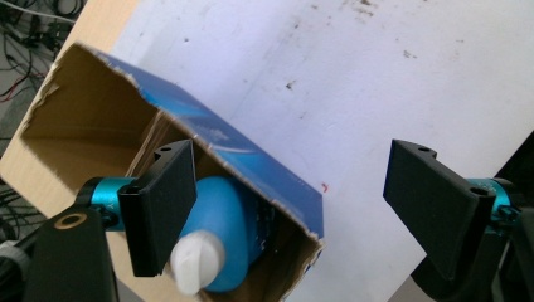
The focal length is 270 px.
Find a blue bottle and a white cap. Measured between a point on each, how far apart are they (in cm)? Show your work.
Blue bottle: pixel (227, 229), depth ≈ 18.8 cm
White cap: pixel (197, 256), depth ≈ 16.2 cm
Offset in the image plane ≈ 1.7 cm
Depth offset = 18.8 - 16.2 = 2.6 cm
Total distance = sqrt(offset in the image plane^2 + depth offset^2) = sqrt(1.7^2 + 2.6^2) = 3.1 cm
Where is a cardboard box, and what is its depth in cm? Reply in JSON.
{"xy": [108, 112], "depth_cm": 30.4}
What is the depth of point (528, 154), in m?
0.312
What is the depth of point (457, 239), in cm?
7.0
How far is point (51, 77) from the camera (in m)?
0.225
